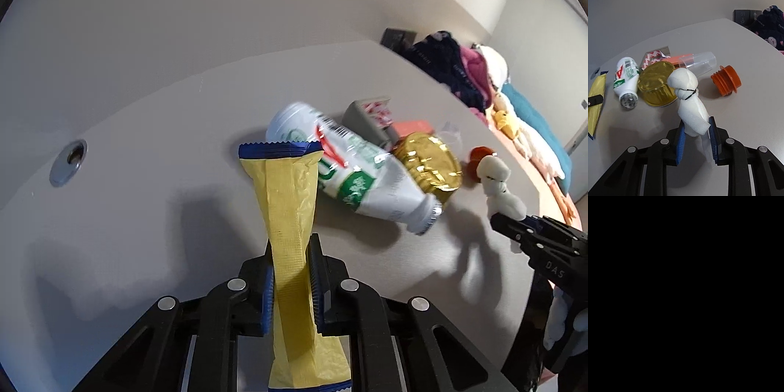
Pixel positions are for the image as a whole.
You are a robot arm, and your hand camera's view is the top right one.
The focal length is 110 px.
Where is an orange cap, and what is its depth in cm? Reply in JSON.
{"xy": [727, 80], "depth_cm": 14.0}
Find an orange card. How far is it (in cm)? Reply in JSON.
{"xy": [676, 60], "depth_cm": 20.3}
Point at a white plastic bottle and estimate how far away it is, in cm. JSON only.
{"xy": [626, 80], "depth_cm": 17.5}
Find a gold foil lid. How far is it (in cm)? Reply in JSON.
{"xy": [656, 85], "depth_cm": 15.1}
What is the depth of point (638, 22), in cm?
28.2
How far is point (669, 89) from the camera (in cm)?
15.9
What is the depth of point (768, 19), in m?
0.297
